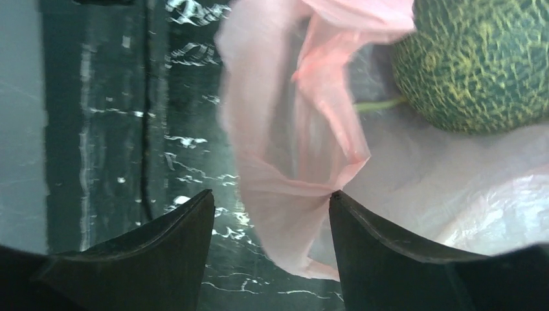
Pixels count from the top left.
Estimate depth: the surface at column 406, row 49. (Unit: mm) It's about 187 millimetres away.
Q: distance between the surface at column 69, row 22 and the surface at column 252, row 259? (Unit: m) roughly 0.325 metres
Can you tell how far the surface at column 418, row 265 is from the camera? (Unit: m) The camera is 0.056 metres from the surface at column 418, row 265.
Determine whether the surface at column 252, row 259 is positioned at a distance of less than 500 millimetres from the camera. Yes.
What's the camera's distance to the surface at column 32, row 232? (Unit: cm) About 33.5 centimetres from the camera.
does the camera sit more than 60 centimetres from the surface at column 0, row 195 No.
